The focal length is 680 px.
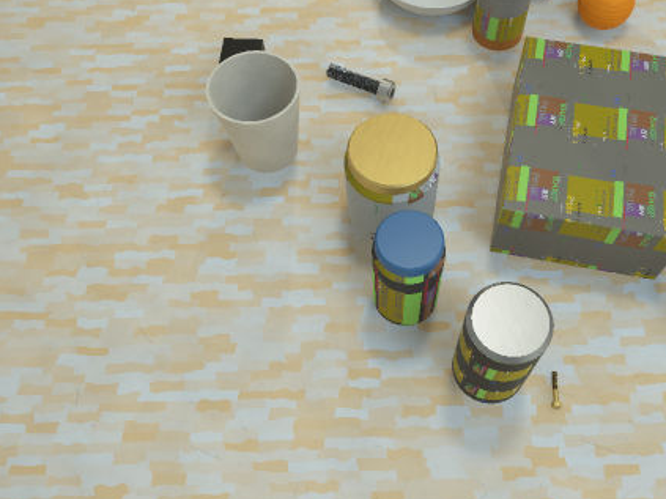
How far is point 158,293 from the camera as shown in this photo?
0.664 meters

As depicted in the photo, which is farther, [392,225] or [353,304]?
[353,304]

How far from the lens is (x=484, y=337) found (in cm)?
49.5

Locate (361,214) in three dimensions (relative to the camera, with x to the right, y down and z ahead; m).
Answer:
(0.027, -0.032, 0.640)

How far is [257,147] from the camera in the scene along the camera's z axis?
0.667 metres

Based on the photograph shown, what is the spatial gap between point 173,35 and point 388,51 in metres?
0.254

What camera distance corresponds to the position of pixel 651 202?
0.584 meters

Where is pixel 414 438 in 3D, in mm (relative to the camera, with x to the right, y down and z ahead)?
(71, 164, 584)

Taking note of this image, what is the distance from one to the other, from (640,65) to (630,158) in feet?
0.374

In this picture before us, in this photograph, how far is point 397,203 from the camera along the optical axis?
600 millimetres

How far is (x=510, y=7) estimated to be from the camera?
72.1cm

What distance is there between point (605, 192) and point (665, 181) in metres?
0.056

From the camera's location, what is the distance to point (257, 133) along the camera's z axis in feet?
2.106

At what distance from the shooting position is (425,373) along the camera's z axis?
610 millimetres

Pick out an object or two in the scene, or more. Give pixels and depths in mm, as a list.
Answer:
- bolt [364, 82]: 747 mm
- cup [257, 98]: 712 mm

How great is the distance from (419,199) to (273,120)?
15.3 centimetres
